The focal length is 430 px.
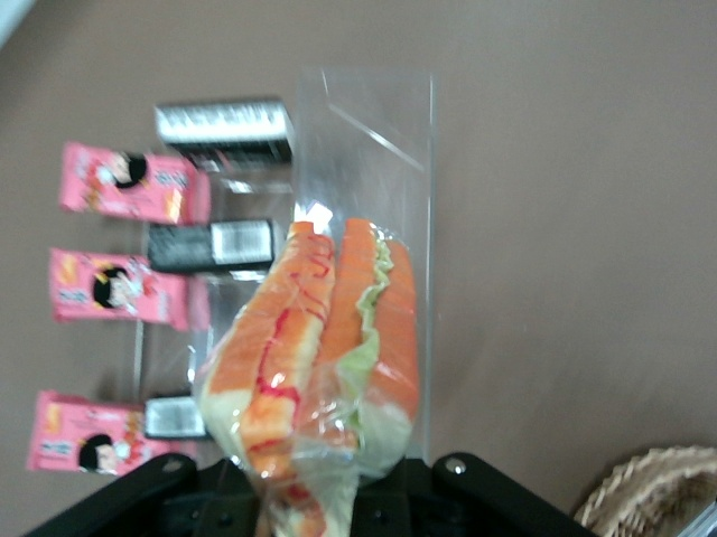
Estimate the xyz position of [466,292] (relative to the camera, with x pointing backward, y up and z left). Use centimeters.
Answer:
(-37.7, -2.0, -9.0)

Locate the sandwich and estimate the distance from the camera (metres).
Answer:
[325,358], 0.112 metres

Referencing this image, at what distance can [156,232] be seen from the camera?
24.3 centimetres

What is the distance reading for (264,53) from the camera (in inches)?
15.62

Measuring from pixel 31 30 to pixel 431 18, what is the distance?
0.38 metres

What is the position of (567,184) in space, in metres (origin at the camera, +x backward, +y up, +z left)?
(-0.380, 0.076, -0.180)

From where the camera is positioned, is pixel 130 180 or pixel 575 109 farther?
pixel 575 109

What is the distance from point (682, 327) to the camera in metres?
0.37

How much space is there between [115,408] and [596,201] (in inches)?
16.76

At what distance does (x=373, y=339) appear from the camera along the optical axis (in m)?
0.12

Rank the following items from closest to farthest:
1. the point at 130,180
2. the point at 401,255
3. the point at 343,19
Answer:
1. the point at 401,255
2. the point at 130,180
3. the point at 343,19

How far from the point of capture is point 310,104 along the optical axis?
0.794ft

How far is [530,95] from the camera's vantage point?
38.6 centimetres

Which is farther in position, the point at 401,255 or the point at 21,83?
the point at 21,83

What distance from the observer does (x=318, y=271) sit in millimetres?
141

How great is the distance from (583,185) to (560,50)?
0.12 metres

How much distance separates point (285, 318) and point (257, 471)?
3.9cm

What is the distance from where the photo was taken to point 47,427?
314mm
